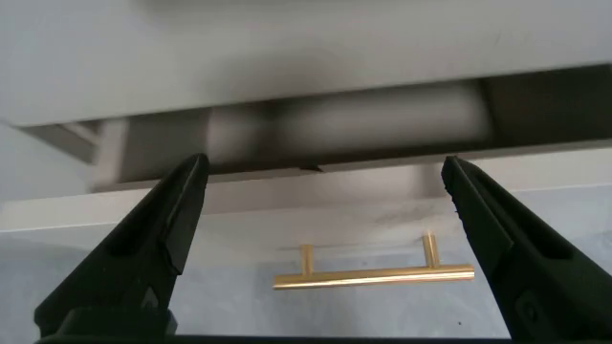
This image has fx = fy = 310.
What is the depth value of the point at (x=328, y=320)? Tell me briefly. 23.4 inches or so.
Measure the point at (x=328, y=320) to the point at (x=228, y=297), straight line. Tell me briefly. Roughly 8.0 inches.
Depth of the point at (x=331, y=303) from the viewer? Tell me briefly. Estimated at 23.6 inches.
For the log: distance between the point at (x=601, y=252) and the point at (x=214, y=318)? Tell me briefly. Around 28.0 inches.
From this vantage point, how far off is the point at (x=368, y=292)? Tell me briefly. About 24.0 inches.
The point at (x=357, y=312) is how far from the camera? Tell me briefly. Looks like 23.6 inches.
